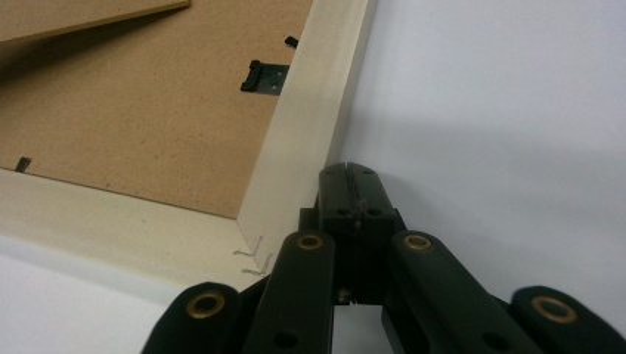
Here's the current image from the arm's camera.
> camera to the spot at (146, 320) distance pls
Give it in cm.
13.7
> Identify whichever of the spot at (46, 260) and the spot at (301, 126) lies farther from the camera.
spot at (46, 260)
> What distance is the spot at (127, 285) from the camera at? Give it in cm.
13.5
